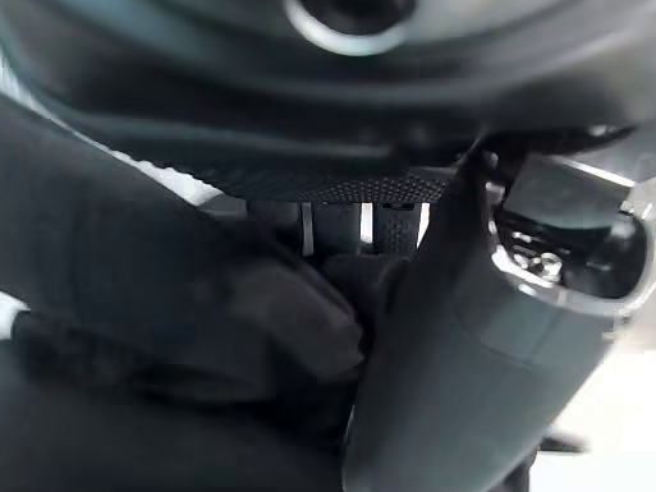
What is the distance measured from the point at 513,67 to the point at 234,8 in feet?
0.117

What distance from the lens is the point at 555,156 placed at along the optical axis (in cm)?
6.0

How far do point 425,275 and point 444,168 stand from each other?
22mm

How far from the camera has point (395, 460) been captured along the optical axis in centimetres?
9.3

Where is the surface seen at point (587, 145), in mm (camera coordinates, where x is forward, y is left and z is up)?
(60, -42, 17)

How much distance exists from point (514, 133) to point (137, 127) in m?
0.061

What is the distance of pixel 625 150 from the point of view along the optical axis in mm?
59

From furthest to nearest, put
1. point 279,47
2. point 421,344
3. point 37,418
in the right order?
point 37,418 → point 421,344 → point 279,47

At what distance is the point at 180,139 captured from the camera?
0.068 m

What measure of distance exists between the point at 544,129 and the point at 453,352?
0.140 ft

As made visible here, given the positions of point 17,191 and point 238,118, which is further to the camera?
point 17,191

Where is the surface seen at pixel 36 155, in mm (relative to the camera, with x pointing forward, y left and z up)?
(131, 87, 27)

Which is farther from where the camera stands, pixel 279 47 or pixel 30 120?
pixel 30 120

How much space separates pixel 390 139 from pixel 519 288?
0.032m

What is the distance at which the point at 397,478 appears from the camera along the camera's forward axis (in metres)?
0.095

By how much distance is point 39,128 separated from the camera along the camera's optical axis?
133 mm

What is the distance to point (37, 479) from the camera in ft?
0.376

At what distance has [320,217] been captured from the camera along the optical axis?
0.380 ft

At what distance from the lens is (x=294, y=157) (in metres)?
0.070

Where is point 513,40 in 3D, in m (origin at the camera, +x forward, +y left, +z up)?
(0.049, -0.024, 0.026)

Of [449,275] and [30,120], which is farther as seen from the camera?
[30,120]

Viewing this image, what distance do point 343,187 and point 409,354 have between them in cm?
4.0

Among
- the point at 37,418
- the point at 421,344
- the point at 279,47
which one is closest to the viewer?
the point at 279,47
